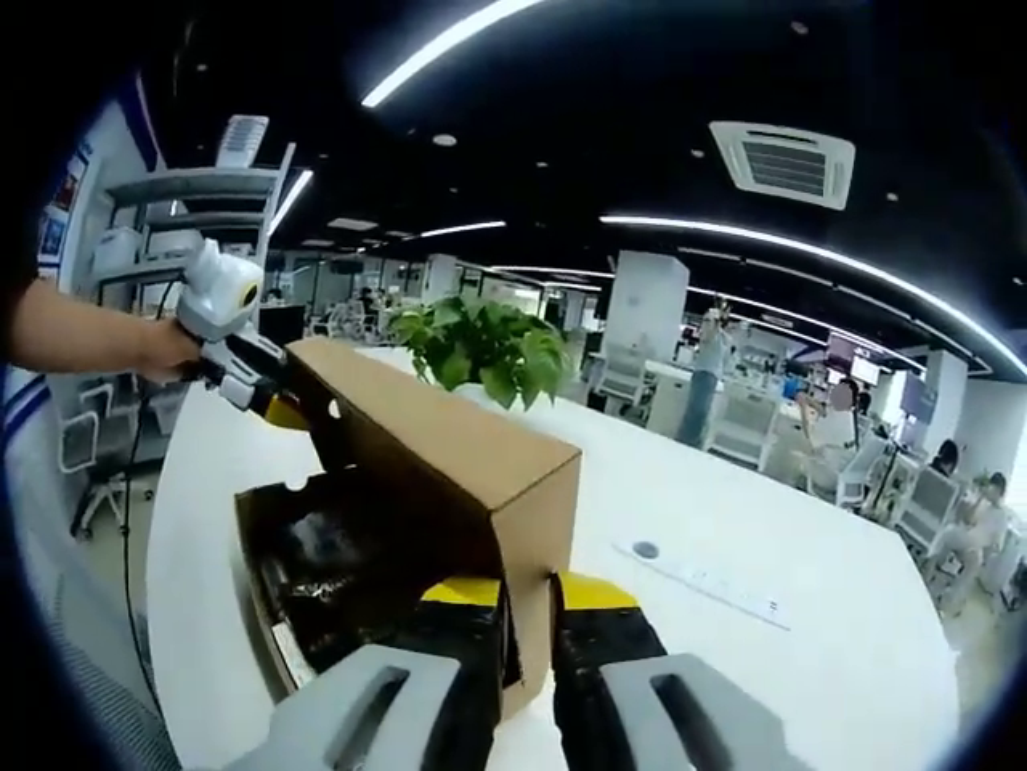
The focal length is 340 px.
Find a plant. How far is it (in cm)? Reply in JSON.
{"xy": [472, 341], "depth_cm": 62.0}
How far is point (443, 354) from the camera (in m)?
0.635
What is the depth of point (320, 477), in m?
0.317
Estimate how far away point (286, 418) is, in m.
0.241
